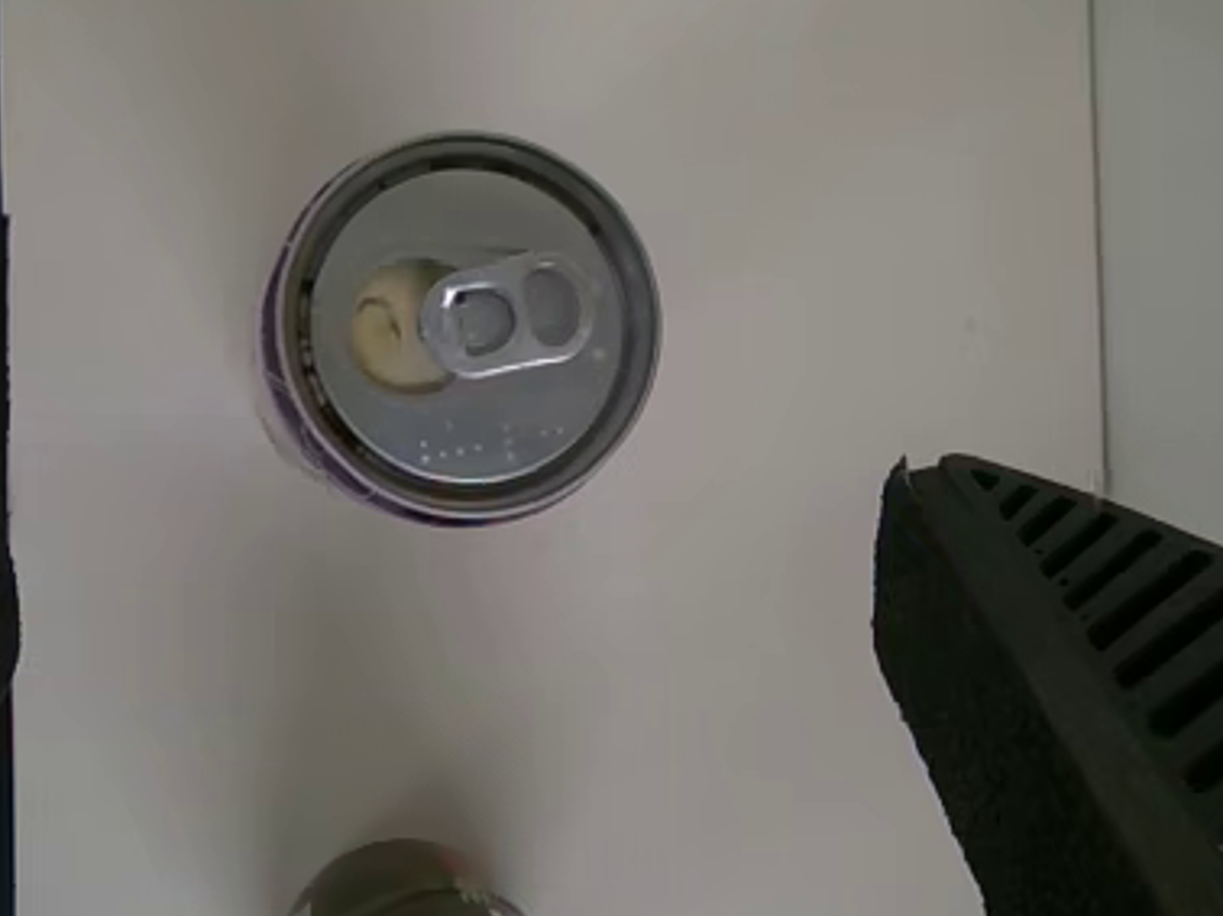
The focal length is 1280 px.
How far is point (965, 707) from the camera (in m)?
0.095
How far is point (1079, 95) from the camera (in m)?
0.374
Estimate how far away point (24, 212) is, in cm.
30.8
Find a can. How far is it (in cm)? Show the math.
Position in the image: (457, 338)
Edge pixels: (373, 506), (549, 153)
Size in the image = sqrt((549 - 373)^2 + (506 - 153)^2) = 394 px
Real size: about 5.6 cm
Depth = focal length * real size / size in the image = 1280 * 5.6 / 394 = 18.2 cm
